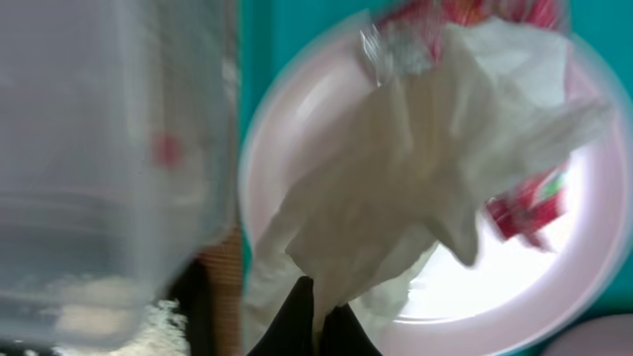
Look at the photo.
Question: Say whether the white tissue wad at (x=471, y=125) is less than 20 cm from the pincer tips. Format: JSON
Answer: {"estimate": true}

